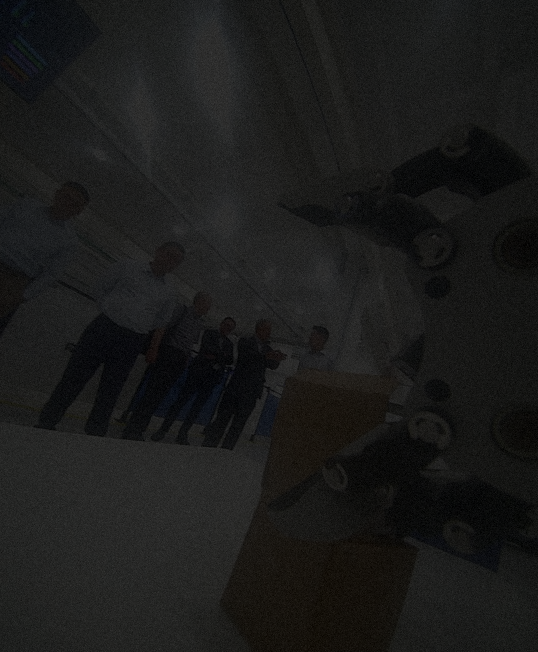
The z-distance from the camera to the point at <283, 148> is 382 centimeters.
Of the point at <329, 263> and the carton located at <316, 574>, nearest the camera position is the carton located at <316, 574>.
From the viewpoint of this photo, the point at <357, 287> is 573 centimeters away.
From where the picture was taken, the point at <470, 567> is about 34 centimeters away.
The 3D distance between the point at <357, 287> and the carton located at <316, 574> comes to 611 centimeters.
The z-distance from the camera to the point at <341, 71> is 288 centimeters.
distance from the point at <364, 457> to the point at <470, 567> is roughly 51 centimeters
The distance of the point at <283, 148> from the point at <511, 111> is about 311 centimeters.
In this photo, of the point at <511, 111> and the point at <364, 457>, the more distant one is the point at <511, 111>.
